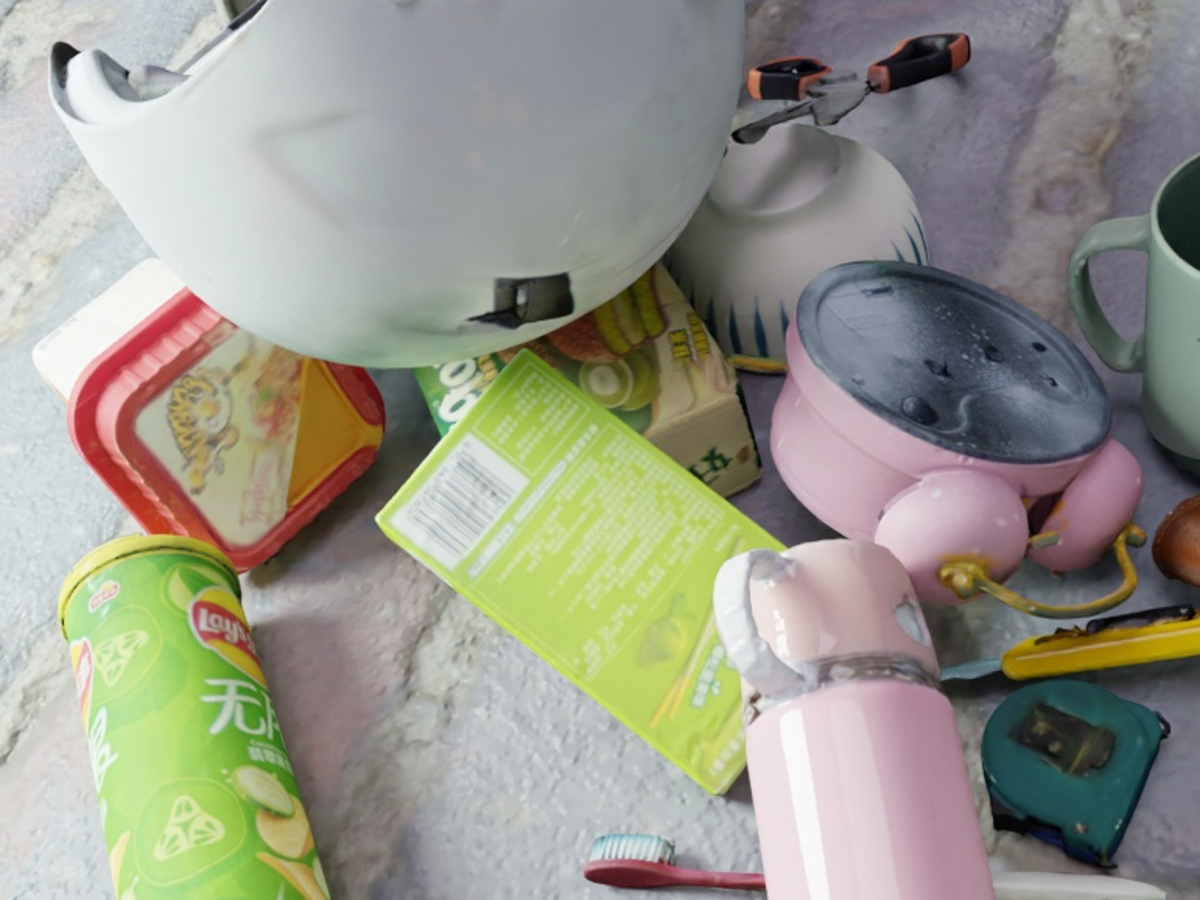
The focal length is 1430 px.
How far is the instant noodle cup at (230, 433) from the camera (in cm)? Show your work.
Opposite edges: (108, 289), (312, 520)
True size ~ 13.5 cm
Size in the image = sqrt((312 - 108)**2 + (520 - 289)**2) = 308 px
Distance from the camera = focal length * true size / size in the image = 1430 * 13.5 / 308 = 62.7 cm
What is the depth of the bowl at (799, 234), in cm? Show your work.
Opposite edges: (692, 305), (889, 161)
True size ~ 10.6 cm
Size in the image = sqrt((889 - 692)**2 + (305 - 161)**2) = 244 px
Distance from the camera = focal length * true size / size in the image = 1430 * 10.6 / 244 = 62.1 cm
